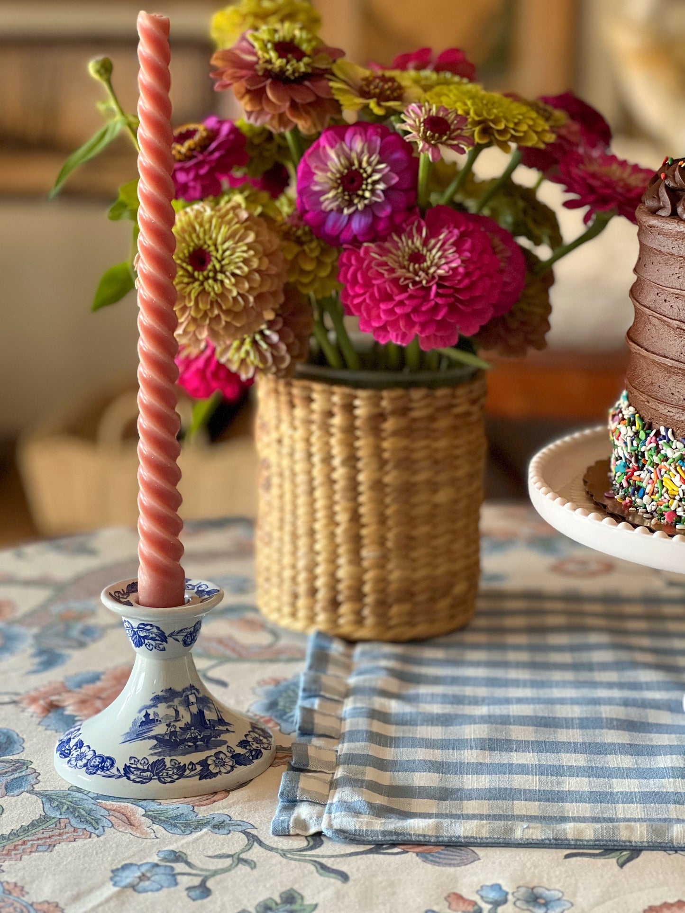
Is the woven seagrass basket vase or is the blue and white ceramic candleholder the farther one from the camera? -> the woven seagrass basket vase
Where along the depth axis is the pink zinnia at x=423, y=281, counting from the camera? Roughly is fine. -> about 76 centimetres
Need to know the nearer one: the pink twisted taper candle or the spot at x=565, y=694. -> the pink twisted taper candle
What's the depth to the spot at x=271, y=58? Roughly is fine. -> about 79 centimetres
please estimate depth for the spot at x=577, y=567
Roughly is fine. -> about 103 centimetres
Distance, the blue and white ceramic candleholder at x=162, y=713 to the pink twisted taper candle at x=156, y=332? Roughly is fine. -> about 18 centimetres
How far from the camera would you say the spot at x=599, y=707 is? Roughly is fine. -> about 80 centimetres
